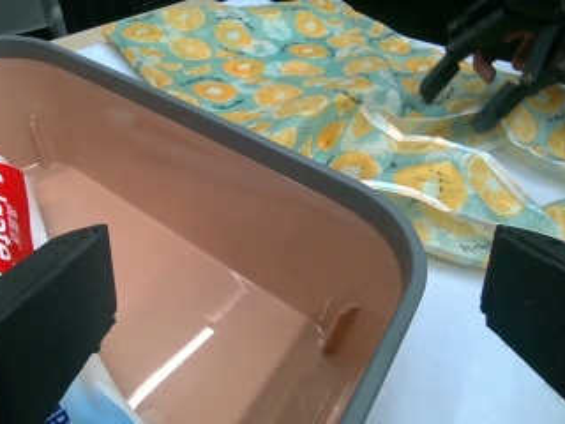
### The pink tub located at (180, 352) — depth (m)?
Approx. 0.184 m.

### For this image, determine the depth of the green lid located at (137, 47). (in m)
Not in the image.

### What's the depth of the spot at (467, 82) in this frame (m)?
Approx. 0.411 m.

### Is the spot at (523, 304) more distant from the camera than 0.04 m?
Yes.

